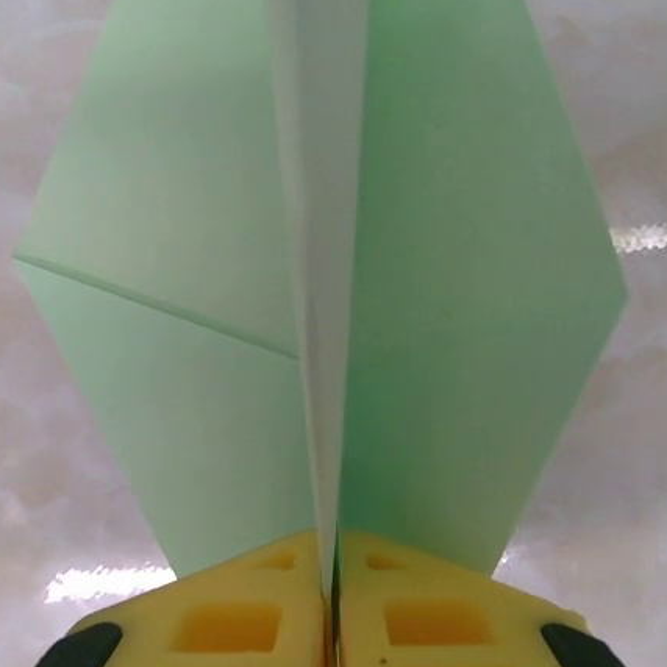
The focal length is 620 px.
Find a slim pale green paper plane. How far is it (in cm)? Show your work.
Pixel: (319, 156)
Edges: (19, 262), (613, 253)
Size in pixels = √((613 − 19)² + (262 − 253)²) = 594 px
Actual size ≈ 10.1 cm
Depth = focal length × actual size / size in pixels = 620 × 10.1 / 594 = 10.5 cm
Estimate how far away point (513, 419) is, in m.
0.10
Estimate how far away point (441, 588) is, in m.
0.07
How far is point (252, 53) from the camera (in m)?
0.10
